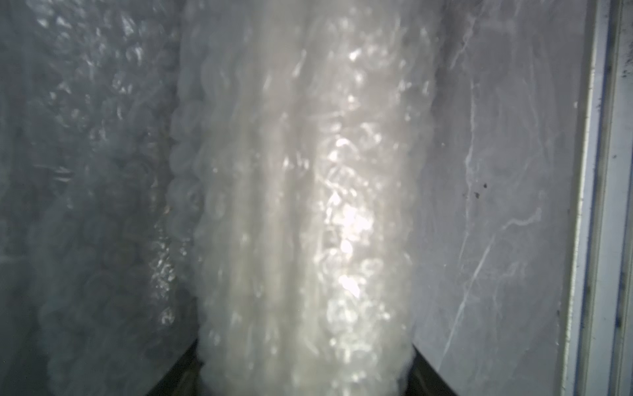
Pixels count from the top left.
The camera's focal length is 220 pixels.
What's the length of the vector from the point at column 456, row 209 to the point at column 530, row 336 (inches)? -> 3.5in.
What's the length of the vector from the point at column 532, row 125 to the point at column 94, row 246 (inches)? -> 8.1in.
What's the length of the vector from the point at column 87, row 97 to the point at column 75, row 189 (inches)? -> 1.2in.
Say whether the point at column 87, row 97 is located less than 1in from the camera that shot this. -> Nope.
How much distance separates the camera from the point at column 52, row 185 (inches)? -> 3.0in.
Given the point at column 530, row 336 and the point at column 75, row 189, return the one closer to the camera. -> The point at column 75, row 189.
